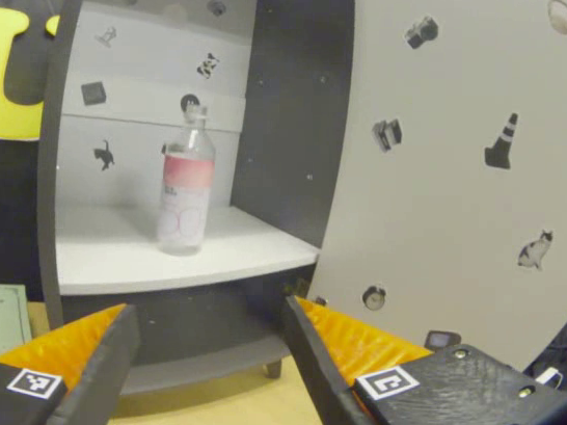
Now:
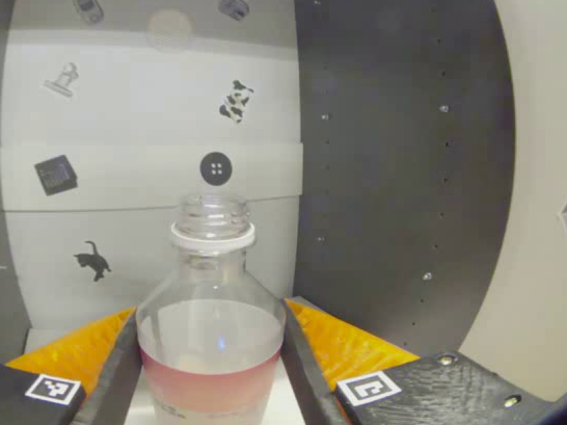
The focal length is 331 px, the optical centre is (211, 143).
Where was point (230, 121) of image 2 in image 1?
[202, 77]
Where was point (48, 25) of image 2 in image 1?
[101, 1]
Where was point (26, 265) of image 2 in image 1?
[60, 151]
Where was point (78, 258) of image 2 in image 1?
[95, 151]
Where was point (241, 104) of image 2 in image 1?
[210, 68]
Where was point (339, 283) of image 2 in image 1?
[257, 186]
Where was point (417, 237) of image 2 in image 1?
[302, 150]
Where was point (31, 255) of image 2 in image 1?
[65, 144]
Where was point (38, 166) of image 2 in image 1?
[83, 86]
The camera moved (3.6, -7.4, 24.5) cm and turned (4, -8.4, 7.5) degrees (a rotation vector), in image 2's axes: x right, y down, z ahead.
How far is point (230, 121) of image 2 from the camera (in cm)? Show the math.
Match in image 1: (202, 77)
Lens distortion: too large to triangulate
Depth: about 39.5 cm
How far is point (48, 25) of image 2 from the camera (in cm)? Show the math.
Match in image 1: (101, 1)
Lens distortion: too large to triangulate
Depth: about 32.7 cm
